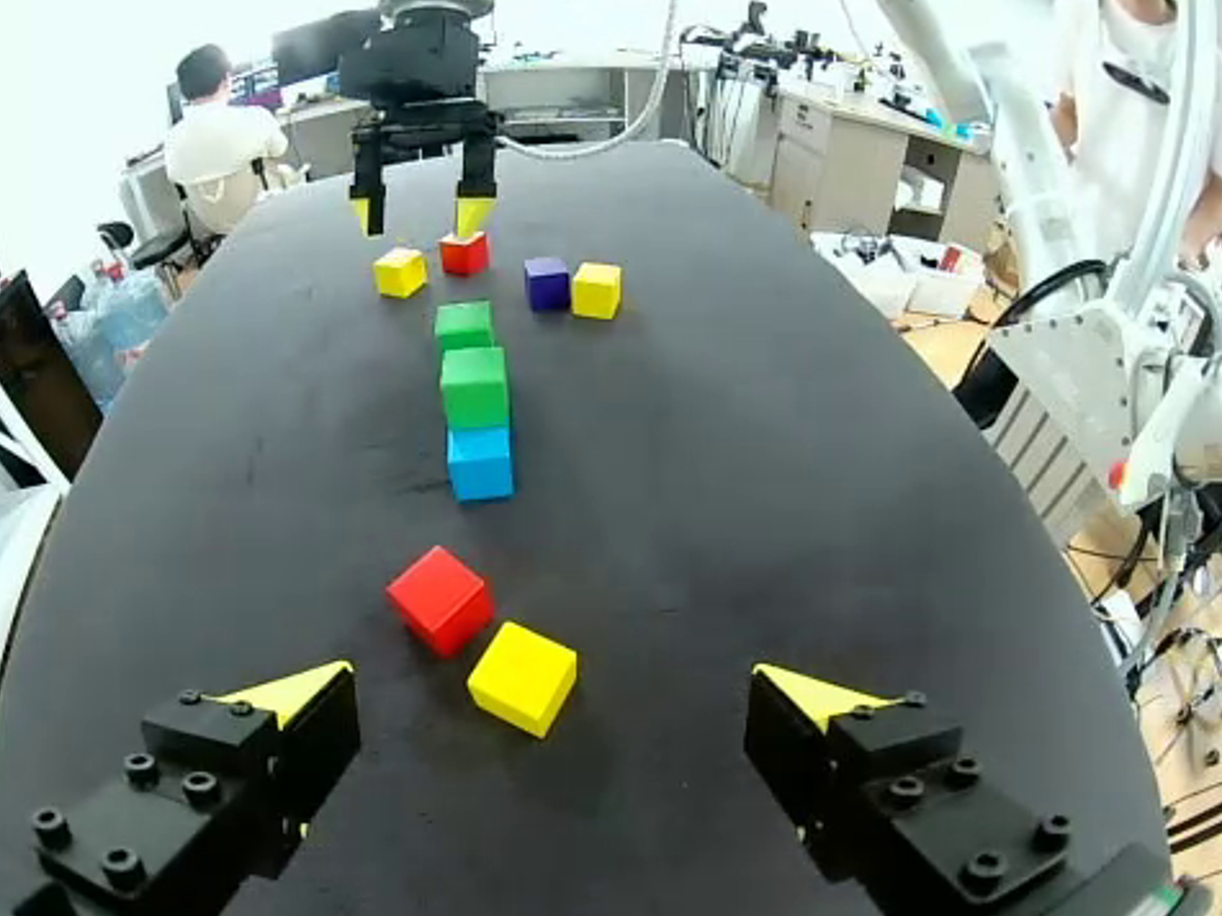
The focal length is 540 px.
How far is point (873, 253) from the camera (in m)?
1.709
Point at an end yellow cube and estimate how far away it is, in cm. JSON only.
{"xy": [402, 271], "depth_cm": 40.8}
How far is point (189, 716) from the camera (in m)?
0.065
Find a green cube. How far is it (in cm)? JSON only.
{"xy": [477, 371], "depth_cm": 26.1}
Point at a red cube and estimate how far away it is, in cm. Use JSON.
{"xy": [441, 598], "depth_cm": 21.5}
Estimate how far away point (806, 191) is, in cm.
172.2
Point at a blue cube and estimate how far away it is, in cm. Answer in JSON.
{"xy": [477, 451], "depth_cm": 26.5}
